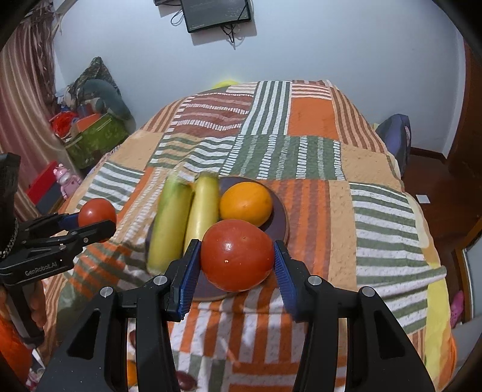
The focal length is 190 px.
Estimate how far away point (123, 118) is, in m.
1.275
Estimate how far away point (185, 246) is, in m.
0.195
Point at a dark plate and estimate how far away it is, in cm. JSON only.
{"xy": [276, 228], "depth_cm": 21.6}
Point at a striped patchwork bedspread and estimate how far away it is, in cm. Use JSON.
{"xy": [298, 136], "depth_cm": 35.4}
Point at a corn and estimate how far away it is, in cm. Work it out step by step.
Position in the image: (205, 210)
Edges: (190, 210), (218, 215)
Apparent span = sqrt((218 - 190)**2 + (215 - 210)**2) = 28 px
True span ~ 3.3 cm
Depth = focal length * true span / apparent span = 190 * 3.3 / 28 = 22.4 cm
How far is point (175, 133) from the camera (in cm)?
42.6
